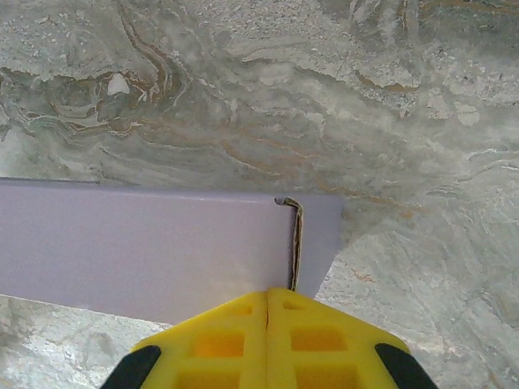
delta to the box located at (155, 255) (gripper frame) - Left 34 millimetres, up 6 millimetres, forward 15 millimetres
